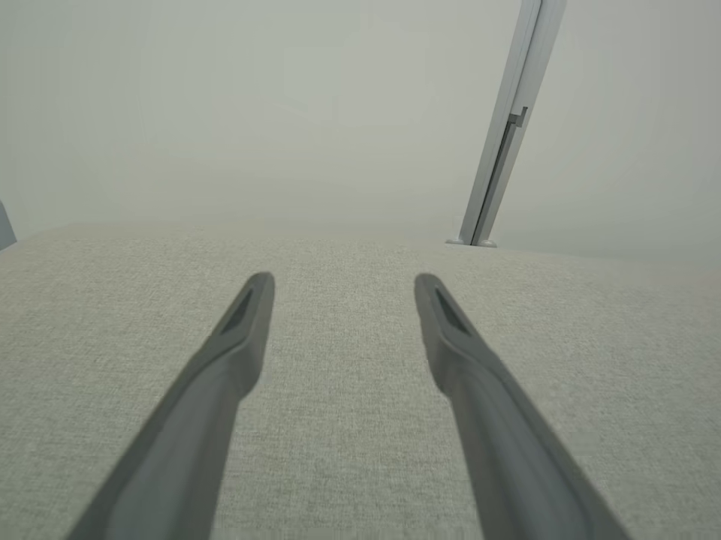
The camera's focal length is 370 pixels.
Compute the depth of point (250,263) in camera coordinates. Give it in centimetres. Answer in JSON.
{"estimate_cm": 35.8}

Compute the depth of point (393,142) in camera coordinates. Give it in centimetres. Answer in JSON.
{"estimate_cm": 65.4}

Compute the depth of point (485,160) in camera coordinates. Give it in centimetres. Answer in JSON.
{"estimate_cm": 67.5}

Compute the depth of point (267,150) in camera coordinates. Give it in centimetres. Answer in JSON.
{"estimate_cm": 66.0}

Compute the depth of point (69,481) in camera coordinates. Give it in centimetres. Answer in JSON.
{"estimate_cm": 17.6}

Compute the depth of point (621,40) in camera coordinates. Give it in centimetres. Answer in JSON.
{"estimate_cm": 57.1}

